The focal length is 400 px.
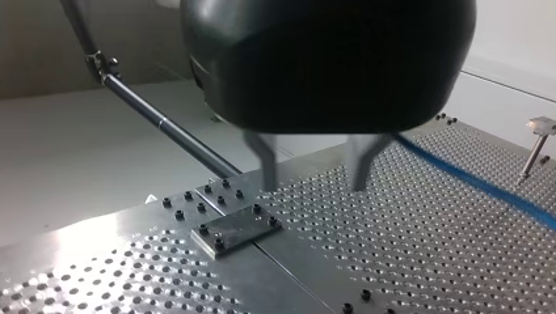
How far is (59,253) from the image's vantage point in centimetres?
39.4

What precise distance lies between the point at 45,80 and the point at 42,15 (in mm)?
355

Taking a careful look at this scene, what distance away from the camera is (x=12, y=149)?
5.799 ft

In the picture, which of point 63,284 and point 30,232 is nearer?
point 63,284

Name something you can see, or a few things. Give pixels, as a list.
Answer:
- blue cable (471, 181)

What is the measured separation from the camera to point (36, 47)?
2.124m

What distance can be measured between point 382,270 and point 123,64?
2.565m

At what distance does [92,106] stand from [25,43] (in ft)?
1.452

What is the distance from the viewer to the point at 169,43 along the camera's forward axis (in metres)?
2.741

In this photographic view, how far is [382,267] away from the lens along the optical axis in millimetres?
454

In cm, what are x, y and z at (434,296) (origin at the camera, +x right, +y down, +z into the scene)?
(16.3, 13.6, 42.9)

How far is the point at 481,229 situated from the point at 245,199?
33.2cm

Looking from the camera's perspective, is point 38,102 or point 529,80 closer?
point 529,80

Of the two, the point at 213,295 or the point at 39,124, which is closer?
the point at 213,295

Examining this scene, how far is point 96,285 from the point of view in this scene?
367 millimetres

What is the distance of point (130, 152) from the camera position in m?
1.928

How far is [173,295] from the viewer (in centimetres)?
37.3

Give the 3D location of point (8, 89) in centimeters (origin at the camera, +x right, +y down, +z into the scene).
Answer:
(-146.4, -42.8, 213.0)
